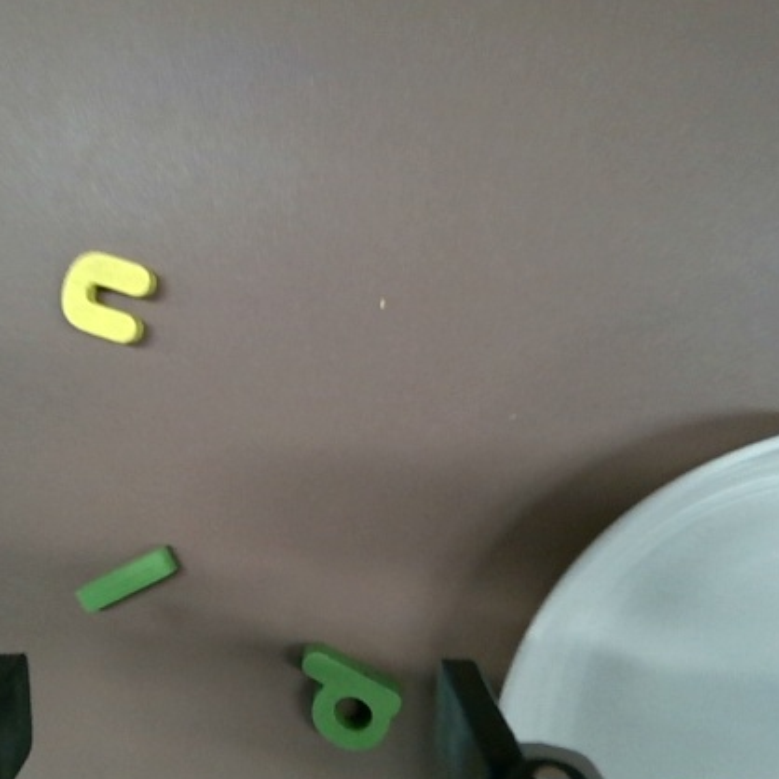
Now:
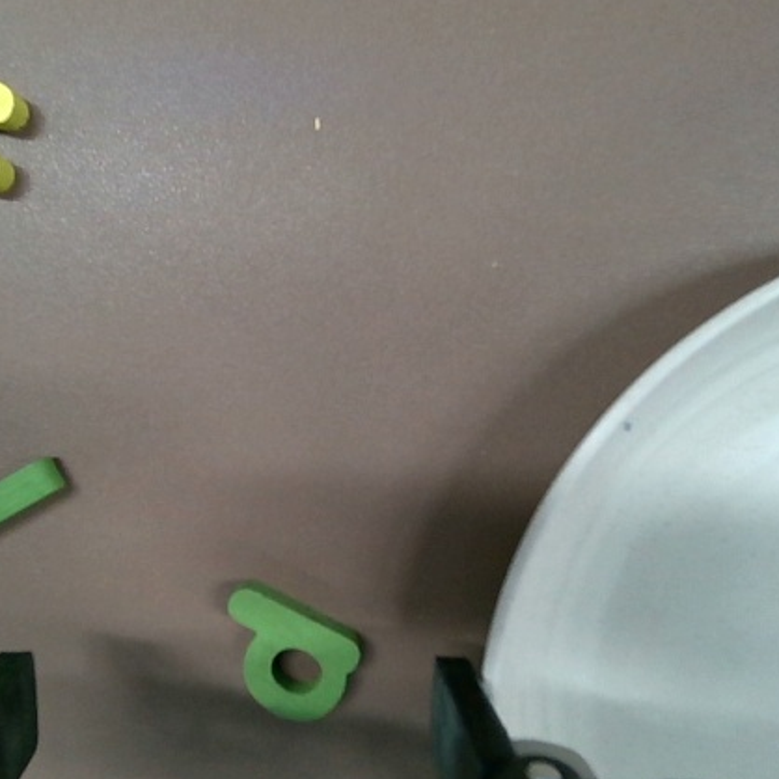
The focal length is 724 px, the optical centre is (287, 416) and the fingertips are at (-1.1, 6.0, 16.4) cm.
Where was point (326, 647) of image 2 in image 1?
[375, 696]
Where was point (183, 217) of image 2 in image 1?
[273, 363]
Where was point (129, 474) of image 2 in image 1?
[226, 560]
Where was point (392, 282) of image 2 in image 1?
[433, 424]
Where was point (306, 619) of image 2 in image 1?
[360, 675]
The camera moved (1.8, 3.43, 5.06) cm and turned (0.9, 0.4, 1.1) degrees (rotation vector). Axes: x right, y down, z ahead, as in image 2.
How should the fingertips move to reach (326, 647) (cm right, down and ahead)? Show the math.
Match in image 1: (375, 696)
Lens distortion: small
Without the rotation = (375, 696) rotated by (-0.9, -0.4, -1.1) degrees = (376, 707)
Disparity in y = 707 − 647 = 60 px
Pixels from centre = 707 − 416 = 291 px
Depth = (focal length × move down − pixels from centre × move ahead) / disparity = (724 × 3.43 − 291 × 5.06) / 60 = (2483.32 − 1472.46) / 60 = 1010.86 / 60 = 16.8 cm
Right of the camera = (x − centre x) × depth / focal length = (326 − 287) × 16.8 / 724 = 0.9 cm
Down from the camera = (y − centre y) × depth / focal length = (647 − 416) × 16.8 / 724 = 5.4 cm
From the fingertips = (right, down, depth) − fingertips = (0.9, 5.4, 16.8) − (-1.1, 6.0, 16.4) = (2.0, -0.6, 0.4) cm
Between the fingers? yes
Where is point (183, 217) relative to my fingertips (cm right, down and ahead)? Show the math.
Match in image 1: (273, 363)
Lens distortion: small
Without the rotation = (273, 363) rotated by (-0.9, -0.4, -1.1) degrees = (267, 375)
Disparity in y = 375 − 217 = 158 px
Pixels from centre = 375 − 416 = -41 px
Depth = (focal length × move down − pixels from centre × move ahead) / disparity = (724 × 3.43 − (-41) × 5.06) / 158 = (2483.32 − (-207.46)) / 158 = 2690.78 / 158 = 17.0 cm
Right of the camera = (x − centre x) × depth / focal length = (183 − 287) × 17.0 / 724 = -2.4 cm
Down from the camera = (y − centre y) × depth / focal length = (217 − 416) × 17.0 / 724 = -4.7 cm
From the fingertips = (right, down, depth) − fingertips = (-2.4, -4.7, 17.0) − (-1.1, 6.0, 16.4) = (-1.3, -10.7, 0.6) cm
Between the fingers? no
